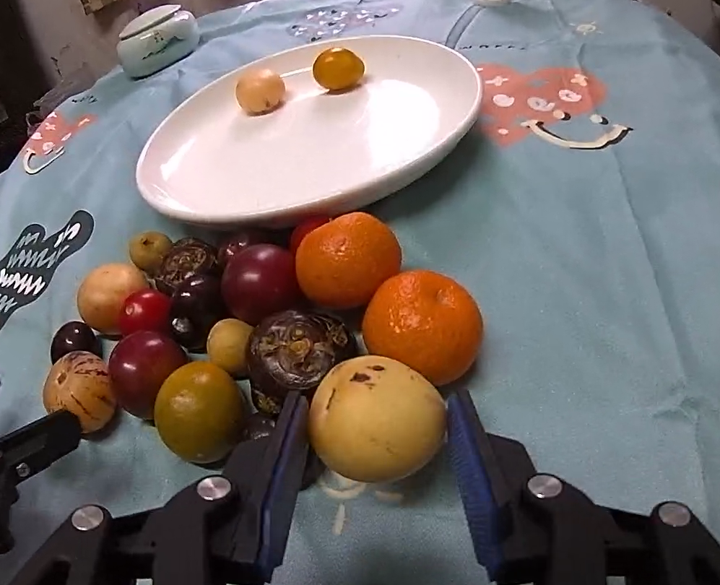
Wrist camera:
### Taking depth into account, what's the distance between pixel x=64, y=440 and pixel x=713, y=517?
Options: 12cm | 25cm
25cm

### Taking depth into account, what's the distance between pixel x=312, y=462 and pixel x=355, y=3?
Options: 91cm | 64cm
64cm

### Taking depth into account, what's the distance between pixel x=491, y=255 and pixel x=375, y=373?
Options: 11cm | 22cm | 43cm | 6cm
11cm

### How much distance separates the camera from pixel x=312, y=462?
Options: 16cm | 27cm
16cm

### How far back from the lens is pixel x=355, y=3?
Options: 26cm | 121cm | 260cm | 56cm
56cm

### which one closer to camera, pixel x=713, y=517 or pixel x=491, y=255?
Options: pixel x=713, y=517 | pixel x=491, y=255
pixel x=713, y=517

